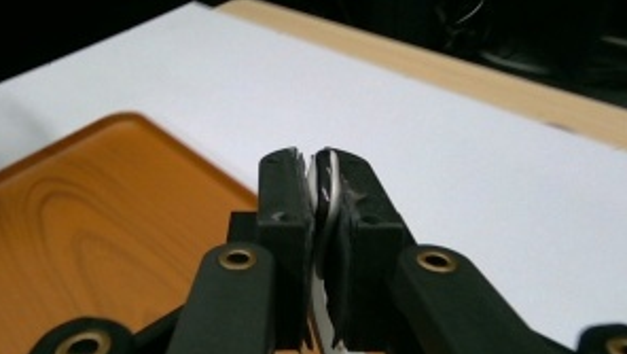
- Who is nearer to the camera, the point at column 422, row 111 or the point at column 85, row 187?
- the point at column 85, row 187
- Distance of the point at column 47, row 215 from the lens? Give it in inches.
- about 14.7 inches
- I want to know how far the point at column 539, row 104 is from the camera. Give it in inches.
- about 19.1 inches
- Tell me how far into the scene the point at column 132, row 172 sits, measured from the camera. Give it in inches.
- about 16.1 inches
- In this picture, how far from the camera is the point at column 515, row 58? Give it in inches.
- about 68.3 inches
